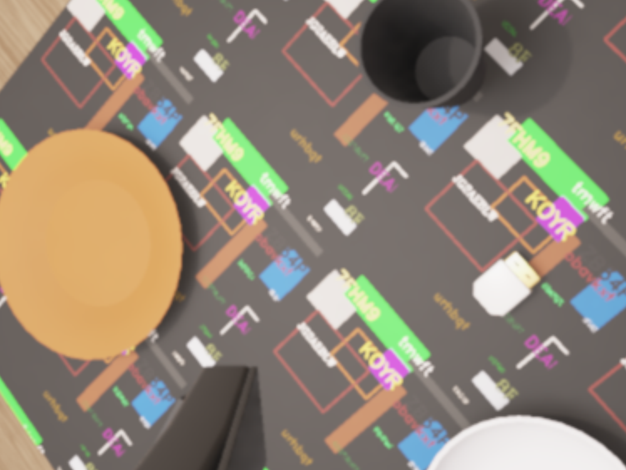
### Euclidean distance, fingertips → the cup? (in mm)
376 millimeters

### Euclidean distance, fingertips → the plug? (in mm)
337 millimeters

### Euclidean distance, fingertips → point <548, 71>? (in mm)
367 millimeters

